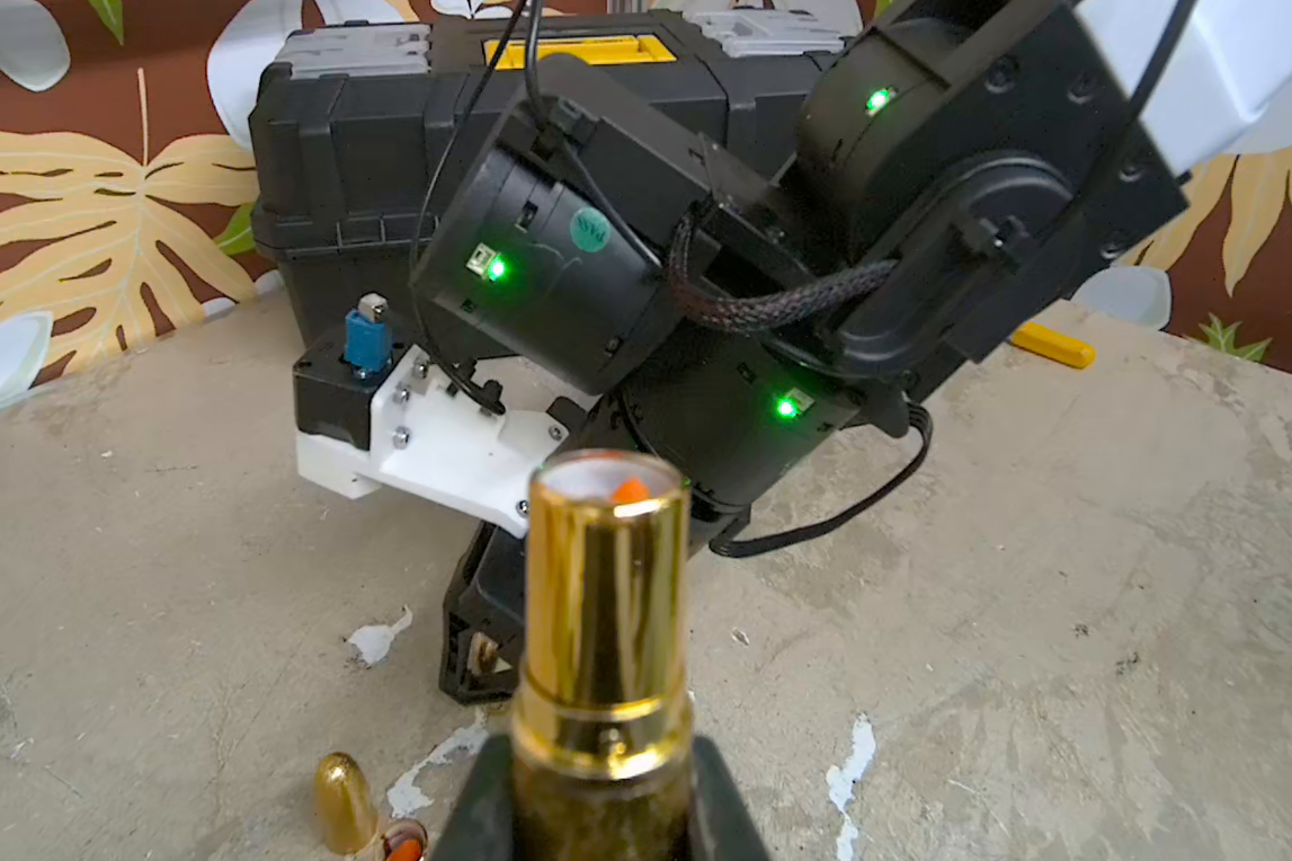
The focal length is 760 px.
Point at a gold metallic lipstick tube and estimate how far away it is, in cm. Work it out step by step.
Location: (602, 694)
Edges: (514, 745), (691, 745)
Apparent size = 691 − 514 = 177 px
Actual size ≈ 1.8 cm
Distance from the camera = focal length × actual size / apparent size = 760 × 1.8 / 177 = 7.7 cm
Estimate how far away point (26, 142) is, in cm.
49.6
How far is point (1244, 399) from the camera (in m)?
0.509
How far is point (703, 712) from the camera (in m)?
0.327
